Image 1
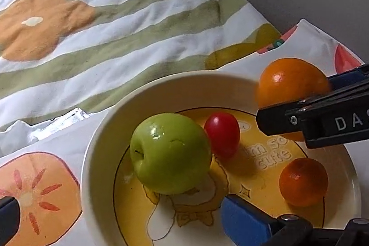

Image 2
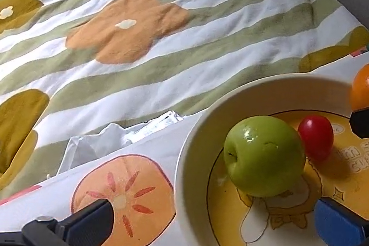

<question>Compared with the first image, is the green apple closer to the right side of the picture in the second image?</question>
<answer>yes</answer>
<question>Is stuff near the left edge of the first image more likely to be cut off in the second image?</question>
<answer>no</answer>
